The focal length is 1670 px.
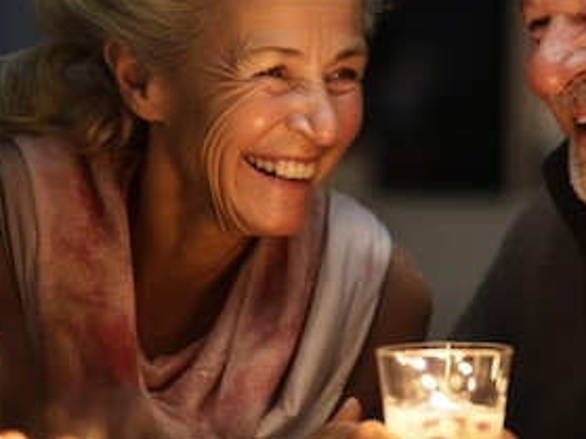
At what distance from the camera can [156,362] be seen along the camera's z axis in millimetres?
2286

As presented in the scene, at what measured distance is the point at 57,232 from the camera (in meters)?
2.28

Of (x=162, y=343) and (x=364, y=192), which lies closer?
(x=162, y=343)

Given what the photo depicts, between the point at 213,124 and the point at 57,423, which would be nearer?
the point at 57,423

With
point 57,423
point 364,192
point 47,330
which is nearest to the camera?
point 57,423

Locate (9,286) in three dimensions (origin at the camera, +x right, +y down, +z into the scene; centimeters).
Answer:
(-38, 9, 229)

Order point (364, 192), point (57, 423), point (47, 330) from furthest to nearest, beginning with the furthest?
point (364, 192)
point (47, 330)
point (57, 423)

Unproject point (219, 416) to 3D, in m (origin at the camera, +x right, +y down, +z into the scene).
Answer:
(-0.10, 0.26, 2.24)

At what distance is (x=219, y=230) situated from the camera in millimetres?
2352

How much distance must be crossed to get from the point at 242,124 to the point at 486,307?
544 mm

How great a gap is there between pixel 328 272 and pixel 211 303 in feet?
0.58

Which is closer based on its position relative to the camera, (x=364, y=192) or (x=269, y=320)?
(x=269, y=320)

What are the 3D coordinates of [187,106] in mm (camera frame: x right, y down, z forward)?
(-146, -157, 2328)

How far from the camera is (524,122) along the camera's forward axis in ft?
24.1

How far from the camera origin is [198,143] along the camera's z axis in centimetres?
232

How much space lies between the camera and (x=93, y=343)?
2.24 m

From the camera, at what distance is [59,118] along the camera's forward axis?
2.43 meters

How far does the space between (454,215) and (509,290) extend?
477 cm

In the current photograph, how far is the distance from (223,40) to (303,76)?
0.41 feet

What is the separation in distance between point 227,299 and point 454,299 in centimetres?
449

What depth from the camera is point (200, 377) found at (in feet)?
7.44

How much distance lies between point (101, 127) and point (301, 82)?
33cm

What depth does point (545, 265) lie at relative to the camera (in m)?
2.51
